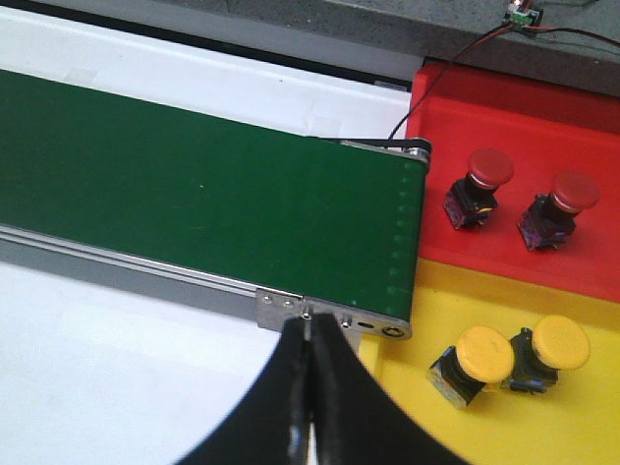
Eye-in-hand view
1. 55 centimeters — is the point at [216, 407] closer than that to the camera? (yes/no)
yes
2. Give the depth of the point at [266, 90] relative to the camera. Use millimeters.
About 548 millimeters from the camera.
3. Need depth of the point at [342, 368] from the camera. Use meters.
The depth is 0.087 meters.
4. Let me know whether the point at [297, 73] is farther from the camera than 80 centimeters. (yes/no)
no
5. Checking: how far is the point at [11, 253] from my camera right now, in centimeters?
The depth is 42.1 centimeters.
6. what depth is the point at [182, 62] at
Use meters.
The camera is 0.562 meters from the point at [182, 62].
